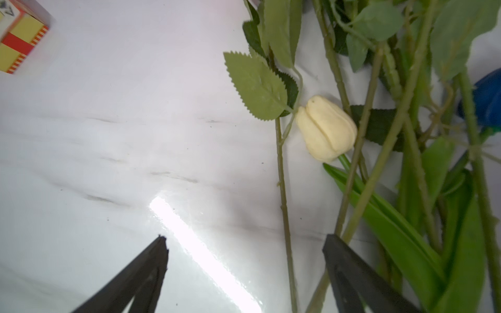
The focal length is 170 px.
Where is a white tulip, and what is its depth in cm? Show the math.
Location: (327, 127)
Edge pixels: (308, 100), (341, 153)
Size in the image = √((341 - 308)² + (153 - 100)²) = 62 px
Physical size ≈ 4.0 cm
Depth = focal length · physical size / size in the image = 170 · 4.0 / 62 = 11.0 cm
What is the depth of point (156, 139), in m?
0.16
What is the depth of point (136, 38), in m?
0.18
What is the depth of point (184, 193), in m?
0.15
